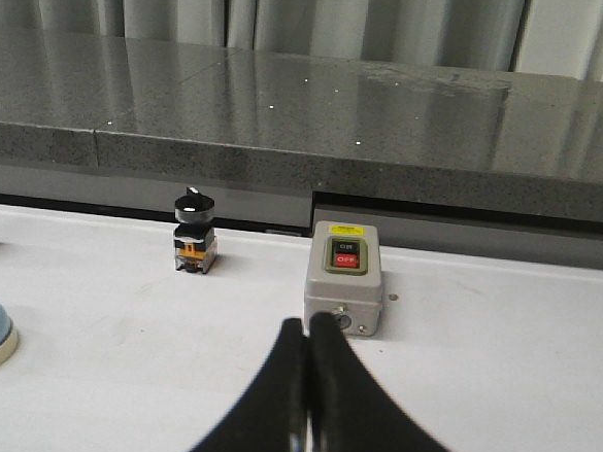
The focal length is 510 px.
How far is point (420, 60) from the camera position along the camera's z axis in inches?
41.21

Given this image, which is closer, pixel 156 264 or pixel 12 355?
pixel 12 355

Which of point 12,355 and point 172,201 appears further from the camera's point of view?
point 172,201

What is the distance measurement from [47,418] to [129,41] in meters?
0.860

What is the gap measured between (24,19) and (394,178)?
101.1 centimetres

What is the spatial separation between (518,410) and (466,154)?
0.264 metres

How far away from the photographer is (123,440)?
0.305 meters

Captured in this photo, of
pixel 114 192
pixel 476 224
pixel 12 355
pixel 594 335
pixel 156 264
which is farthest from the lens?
pixel 114 192

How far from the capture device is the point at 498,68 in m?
1.018

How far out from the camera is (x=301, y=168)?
0.496 metres

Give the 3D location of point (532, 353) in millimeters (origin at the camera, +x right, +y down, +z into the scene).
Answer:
(178, 98, 396)

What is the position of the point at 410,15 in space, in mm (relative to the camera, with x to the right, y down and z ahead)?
(224, -431, 1036)

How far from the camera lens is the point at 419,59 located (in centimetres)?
104.8

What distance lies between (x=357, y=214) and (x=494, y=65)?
671 millimetres

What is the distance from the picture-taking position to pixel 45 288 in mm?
431

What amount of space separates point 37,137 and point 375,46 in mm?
742

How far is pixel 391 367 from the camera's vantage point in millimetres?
372

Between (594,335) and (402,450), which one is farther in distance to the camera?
(594,335)

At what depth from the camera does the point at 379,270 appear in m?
0.395

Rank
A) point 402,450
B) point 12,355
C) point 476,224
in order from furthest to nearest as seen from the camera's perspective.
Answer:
point 476,224 > point 12,355 > point 402,450

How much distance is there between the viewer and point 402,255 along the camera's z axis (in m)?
0.515

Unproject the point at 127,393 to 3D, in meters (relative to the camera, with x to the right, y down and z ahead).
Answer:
(-0.113, 0.109, 0.336)

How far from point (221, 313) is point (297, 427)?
1.160ft
